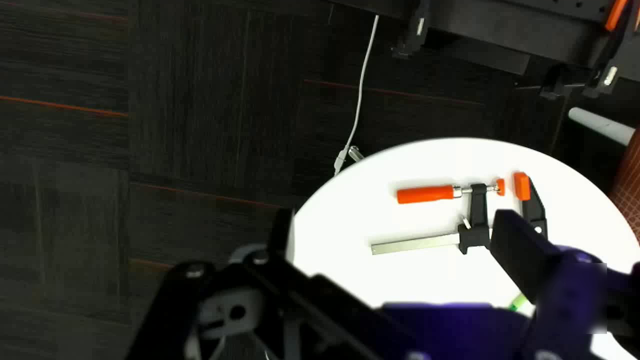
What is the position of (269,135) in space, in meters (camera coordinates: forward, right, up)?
(1.302, -0.188, 0.163)

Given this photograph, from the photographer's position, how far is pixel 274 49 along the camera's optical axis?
1.223m

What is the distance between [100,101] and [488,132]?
4.480 feet

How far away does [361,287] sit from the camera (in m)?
0.596

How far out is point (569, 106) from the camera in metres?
1.196

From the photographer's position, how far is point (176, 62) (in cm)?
126.1

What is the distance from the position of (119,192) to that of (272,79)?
73.8cm

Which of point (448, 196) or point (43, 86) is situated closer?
point (448, 196)

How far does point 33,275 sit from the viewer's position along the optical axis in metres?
1.538

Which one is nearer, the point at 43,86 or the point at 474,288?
the point at 474,288

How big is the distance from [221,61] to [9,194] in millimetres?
1018

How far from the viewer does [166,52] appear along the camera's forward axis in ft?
4.115

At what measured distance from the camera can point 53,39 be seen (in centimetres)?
126.7

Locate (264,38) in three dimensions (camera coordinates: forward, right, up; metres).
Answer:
(1.216, -0.192, 0.475)

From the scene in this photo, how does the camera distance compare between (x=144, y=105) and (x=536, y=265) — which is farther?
(x=144, y=105)

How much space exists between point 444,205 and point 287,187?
33.79 inches

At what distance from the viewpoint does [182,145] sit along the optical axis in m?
1.337
